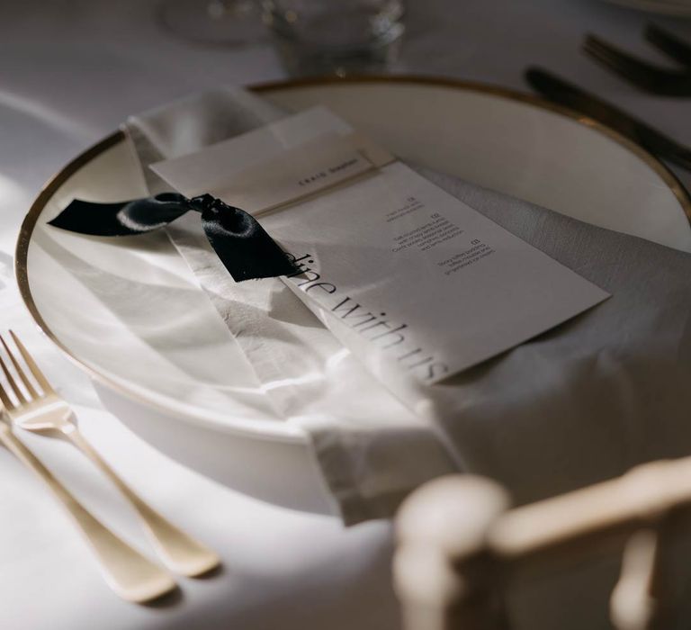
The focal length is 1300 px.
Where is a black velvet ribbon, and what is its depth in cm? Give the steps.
Position in the image: (166, 209)
Opposite edges: (70, 203), (295, 266)
Size in the image = √((295 - 70)² + (266 - 203)²) = 234 px
True size ≈ 10.8 cm
Depth = focal length × true size / size in the image = 1300 × 10.8 / 234 = 60.0 cm
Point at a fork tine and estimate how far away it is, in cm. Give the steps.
Position in the image: (32, 365)
Opposite edges: (10, 330), (50, 392)
Size in the image = √((50 - 10)² + (392 - 330)²) = 74 px
True size ≈ 3.2 cm
Depth = focal length × true size / size in the image = 1300 × 3.2 / 74 = 56.2 cm
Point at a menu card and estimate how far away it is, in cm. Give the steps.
Position in the image: (386, 244)
Opposite edges: (210, 147), (544, 330)
Size in the image = √((544 - 210)² + (330 - 147)²) = 381 px
True size ≈ 17.2 cm
Depth = focal length × true size / size in the image = 1300 × 17.2 / 381 = 58.7 cm
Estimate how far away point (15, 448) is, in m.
0.526
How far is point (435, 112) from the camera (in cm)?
71.4
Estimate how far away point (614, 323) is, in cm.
52.5
